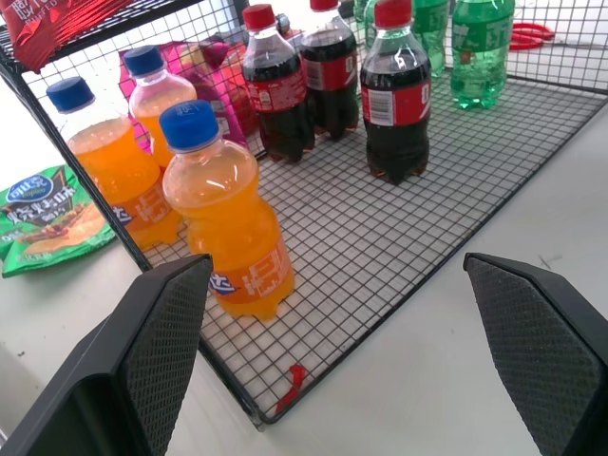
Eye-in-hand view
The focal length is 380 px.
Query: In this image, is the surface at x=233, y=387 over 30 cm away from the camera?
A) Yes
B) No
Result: B) No
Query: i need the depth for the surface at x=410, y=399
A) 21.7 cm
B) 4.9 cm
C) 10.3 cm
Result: A) 21.7 cm
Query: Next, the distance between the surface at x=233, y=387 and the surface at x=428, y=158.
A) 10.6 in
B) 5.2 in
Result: A) 10.6 in
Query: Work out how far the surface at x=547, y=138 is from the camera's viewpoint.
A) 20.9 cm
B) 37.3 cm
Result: B) 37.3 cm
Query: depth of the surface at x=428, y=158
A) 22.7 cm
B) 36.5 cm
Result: B) 36.5 cm
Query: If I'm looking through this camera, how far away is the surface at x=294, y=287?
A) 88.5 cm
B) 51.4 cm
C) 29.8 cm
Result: C) 29.8 cm
